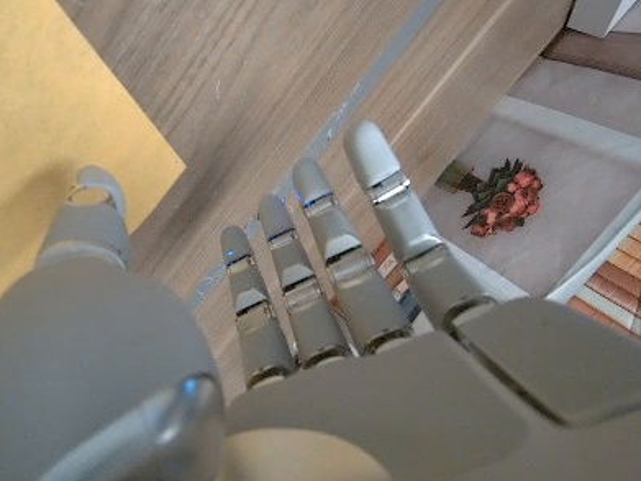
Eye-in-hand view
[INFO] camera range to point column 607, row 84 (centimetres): 49.2
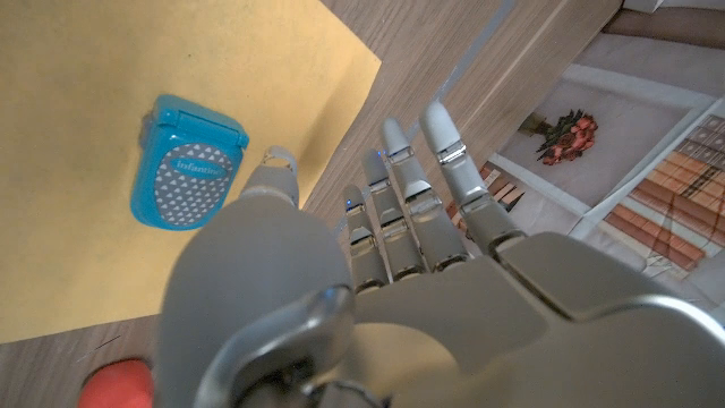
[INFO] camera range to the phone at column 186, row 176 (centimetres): 15.8
